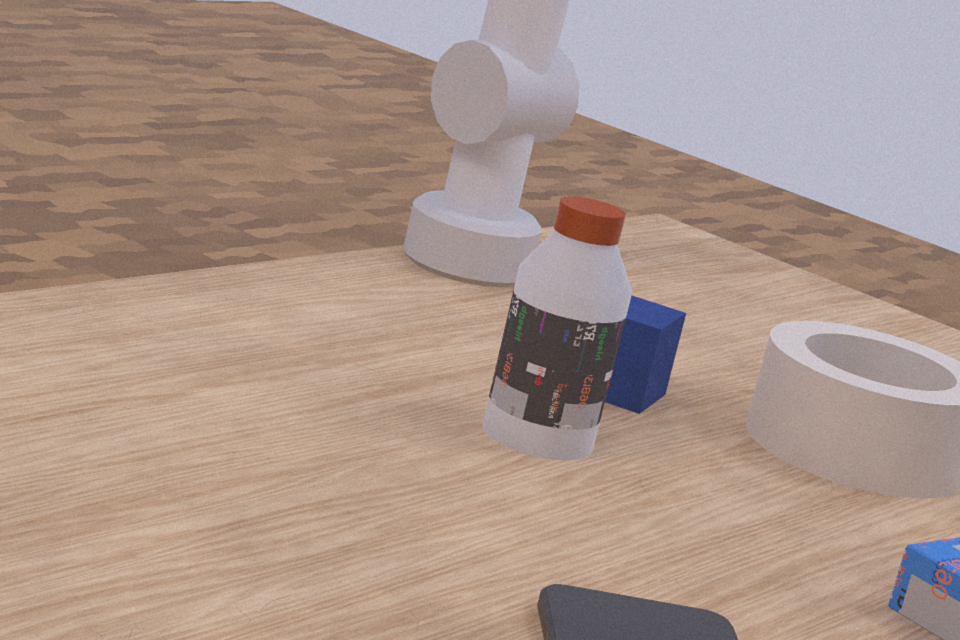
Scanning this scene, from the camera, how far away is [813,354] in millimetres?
1047

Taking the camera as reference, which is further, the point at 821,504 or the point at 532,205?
the point at 532,205

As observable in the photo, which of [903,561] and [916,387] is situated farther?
[916,387]

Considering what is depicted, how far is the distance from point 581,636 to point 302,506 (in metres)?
0.14

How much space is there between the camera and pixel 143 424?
35.53 inches

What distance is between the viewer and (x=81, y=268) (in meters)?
4.03

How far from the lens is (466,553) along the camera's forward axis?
2.780 ft

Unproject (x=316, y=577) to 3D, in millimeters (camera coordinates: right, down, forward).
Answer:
(-60, 95, 796)

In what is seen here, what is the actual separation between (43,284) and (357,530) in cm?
313.6

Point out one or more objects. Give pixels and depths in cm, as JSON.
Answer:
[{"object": "bottle", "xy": [561, 336], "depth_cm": 95.2}]

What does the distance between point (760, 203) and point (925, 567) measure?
5.04m

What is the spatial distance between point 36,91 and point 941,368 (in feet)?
14.54

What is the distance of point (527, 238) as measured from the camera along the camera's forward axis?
47.74 inches

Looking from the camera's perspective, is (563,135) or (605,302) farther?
(563,135)

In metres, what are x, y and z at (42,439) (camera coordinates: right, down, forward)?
(-0.174, 0.048, 0.864)

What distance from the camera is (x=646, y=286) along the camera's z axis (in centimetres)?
128.8

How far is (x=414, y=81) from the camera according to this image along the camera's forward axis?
21.089ft

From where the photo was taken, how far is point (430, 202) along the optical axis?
1.22 metres
